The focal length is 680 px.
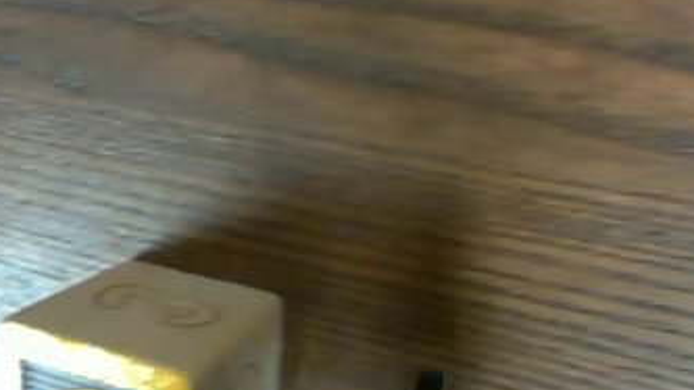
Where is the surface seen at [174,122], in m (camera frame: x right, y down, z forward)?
(-0.027, -0.011, 0.106)

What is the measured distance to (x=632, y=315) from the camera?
92 mm

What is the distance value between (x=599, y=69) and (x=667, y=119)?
1.0 cm

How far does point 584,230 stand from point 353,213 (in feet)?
0.10

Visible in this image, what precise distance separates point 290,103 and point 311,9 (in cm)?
1.4

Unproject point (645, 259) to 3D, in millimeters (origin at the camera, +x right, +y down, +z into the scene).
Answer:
(39, 9, 90)

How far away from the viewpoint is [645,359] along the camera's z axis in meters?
0.09

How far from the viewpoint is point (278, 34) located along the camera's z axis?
0.323 ft

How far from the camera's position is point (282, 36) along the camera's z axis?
0.322 ft

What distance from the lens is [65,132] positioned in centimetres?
11.2

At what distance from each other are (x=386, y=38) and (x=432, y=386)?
51 millimetres

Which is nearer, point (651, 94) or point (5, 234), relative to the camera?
point (651, 94)

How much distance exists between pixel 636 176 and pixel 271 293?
5.5 centimetres

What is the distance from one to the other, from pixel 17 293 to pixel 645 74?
0.11m

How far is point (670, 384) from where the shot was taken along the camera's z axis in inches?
3.63

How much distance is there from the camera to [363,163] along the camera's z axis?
0.323ft

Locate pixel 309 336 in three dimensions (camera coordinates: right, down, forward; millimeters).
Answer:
(-6, 22, 106)

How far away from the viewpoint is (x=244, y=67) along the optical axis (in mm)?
101

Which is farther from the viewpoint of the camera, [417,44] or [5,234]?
[5,234]

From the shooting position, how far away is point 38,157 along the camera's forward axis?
0.12 meters
